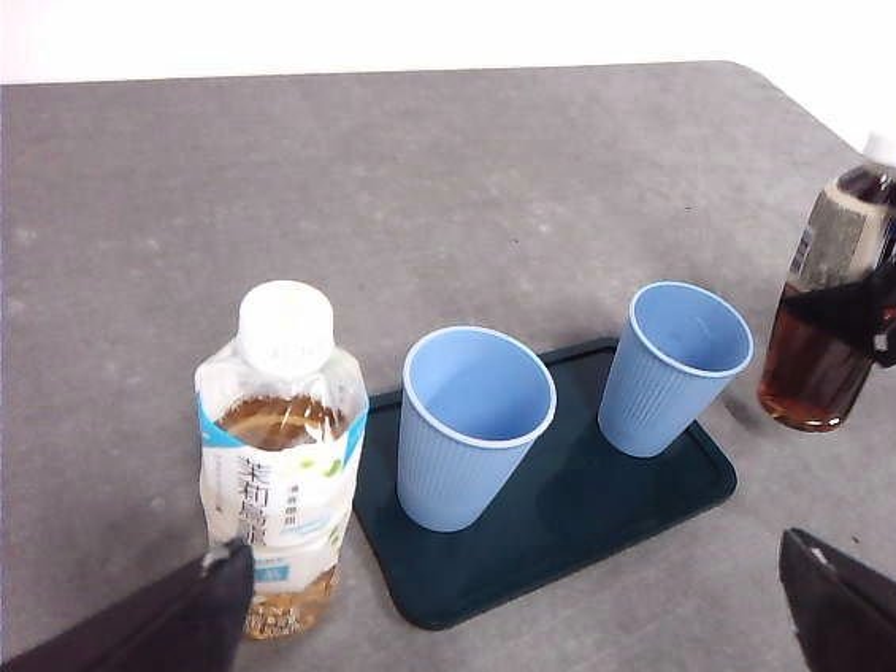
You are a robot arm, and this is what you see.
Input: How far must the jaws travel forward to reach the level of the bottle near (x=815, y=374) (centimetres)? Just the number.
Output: 37.8
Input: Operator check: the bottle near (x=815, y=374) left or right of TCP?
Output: right
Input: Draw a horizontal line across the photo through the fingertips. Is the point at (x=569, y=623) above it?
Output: no
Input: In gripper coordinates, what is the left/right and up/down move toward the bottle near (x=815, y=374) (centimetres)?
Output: 21.0 to the right, 10.4 down
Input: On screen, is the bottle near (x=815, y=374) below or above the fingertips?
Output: above
